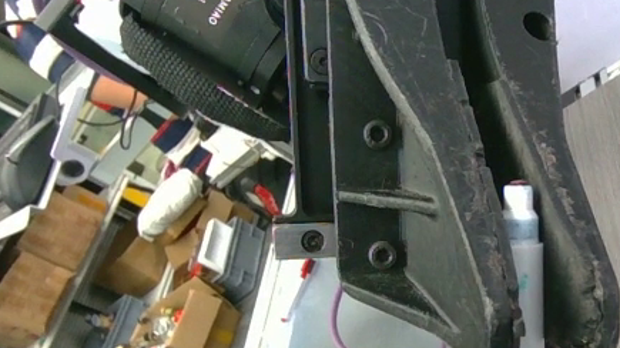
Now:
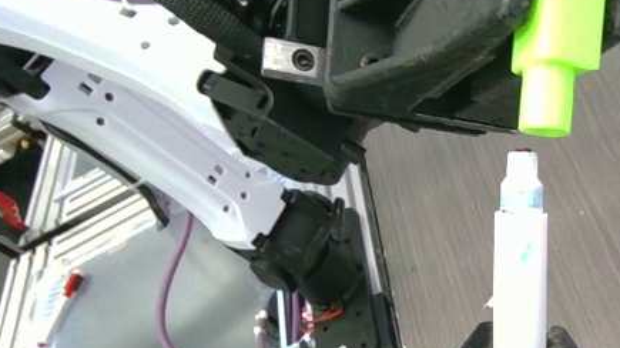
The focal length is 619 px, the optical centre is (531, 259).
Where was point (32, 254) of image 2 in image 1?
hidden
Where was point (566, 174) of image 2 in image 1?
out of view
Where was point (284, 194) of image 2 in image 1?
hidden
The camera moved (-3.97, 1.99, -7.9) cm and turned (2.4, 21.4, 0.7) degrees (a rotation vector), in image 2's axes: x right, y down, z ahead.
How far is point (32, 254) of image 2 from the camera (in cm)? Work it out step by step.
In image 1: hidden, so can't triangulate
Depth by eye ≈ 93.4 cm
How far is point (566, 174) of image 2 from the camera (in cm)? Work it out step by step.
In image 1: out of view, so can't triangulate
Depth by eye ≈ 65.2 cm
